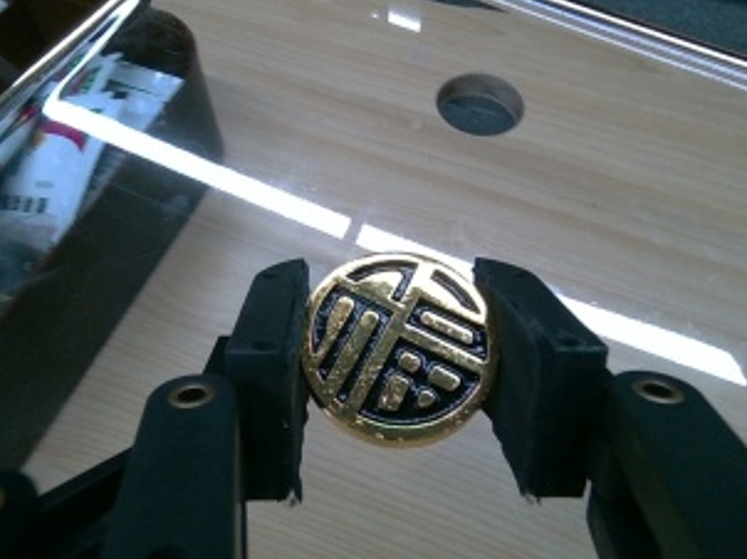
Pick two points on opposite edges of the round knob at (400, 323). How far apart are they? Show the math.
Actual size ~ 3.0 cm
Opposite edges: (400, 253), (400, 441)
Size in pixels = 441 - 253 = 188 px
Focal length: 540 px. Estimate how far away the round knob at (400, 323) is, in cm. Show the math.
Distance from the camera = focal length * actual size / size in pixels = 540 * 3.0 / 188 = 8.6 cm
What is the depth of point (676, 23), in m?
1.335
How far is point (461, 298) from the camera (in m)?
0.087
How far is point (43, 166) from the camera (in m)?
0.233
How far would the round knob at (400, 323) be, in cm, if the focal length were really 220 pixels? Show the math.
Distance from the camera = focal length * actual size / size in pixels = 220 * 3.0 / 188 = 3.5 cm
